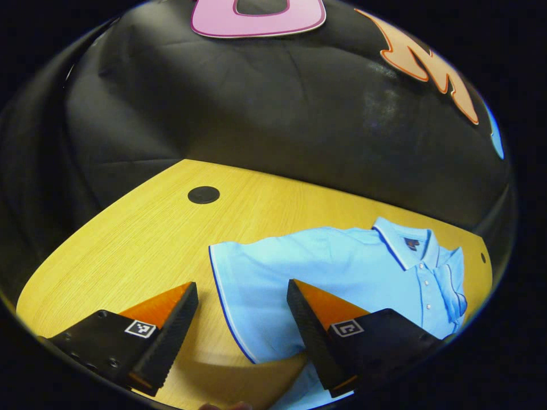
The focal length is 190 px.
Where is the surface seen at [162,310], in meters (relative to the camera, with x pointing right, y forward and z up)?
(-0.067, 0.080, -0.076)

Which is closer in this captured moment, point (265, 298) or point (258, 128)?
point (265, 298)

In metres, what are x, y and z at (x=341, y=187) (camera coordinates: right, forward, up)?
(0.139, 0.353, 0.040)

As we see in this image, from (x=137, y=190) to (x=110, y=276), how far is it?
187 millimetres

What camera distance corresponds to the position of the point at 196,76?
0.235m

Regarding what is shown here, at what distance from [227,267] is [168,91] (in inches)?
15.00

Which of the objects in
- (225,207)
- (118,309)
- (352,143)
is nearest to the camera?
(118,309)

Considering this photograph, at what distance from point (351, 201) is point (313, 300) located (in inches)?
10.10

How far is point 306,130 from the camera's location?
0.960ft

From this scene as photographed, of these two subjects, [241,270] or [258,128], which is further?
[258,128]

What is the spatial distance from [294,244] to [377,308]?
5.11 inches

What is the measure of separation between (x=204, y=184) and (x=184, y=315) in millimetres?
246

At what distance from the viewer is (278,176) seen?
360 mm

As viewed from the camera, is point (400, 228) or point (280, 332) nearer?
point (280, 332)

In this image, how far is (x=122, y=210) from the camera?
0.196 meters

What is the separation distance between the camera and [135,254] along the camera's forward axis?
0.146 m

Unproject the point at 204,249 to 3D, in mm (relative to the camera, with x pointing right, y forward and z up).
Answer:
(-72, 178, -54)

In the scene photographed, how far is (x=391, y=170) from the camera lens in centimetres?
30.4

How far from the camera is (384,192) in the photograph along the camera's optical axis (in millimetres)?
338

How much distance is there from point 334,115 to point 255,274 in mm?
294

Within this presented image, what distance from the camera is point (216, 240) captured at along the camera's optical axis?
192 millimetres

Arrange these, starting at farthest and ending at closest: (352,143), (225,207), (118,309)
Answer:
(352,143)
(225,207)
(118,309)

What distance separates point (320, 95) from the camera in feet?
0.804
